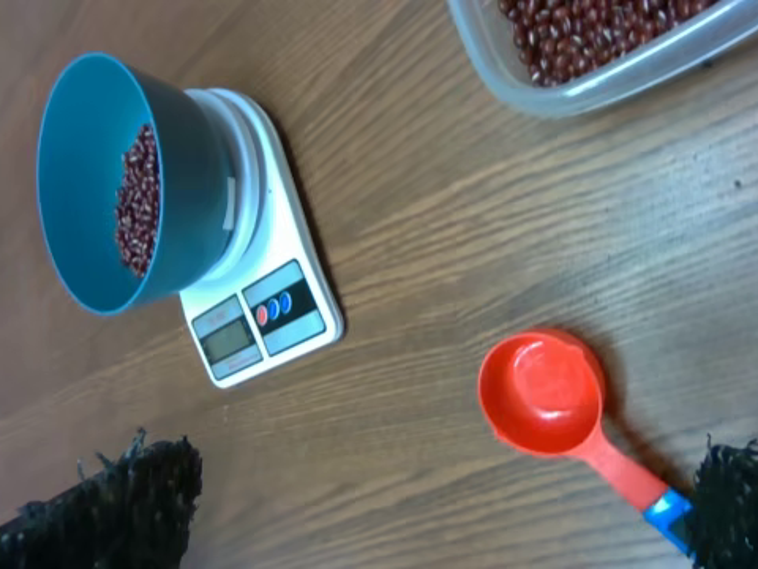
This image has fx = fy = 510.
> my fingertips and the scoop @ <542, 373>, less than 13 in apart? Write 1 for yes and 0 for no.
1
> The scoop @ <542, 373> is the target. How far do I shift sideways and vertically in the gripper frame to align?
In the tool frame, pointing the fingers straight at the scoop @ <542, 373> calls for a shift of 1.8 in right and 3.4 in down.
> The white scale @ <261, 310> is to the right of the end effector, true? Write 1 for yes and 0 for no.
0
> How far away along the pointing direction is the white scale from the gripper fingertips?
Counting only the direction the gripper points, the white scale is ahead of the jaw tips by 10.4 in.
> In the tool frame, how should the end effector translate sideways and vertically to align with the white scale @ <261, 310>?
The sideways and vertical offset from the gripper's axis to the white scale @ <261, 310> is 5.7 in left and 4.2 in down.
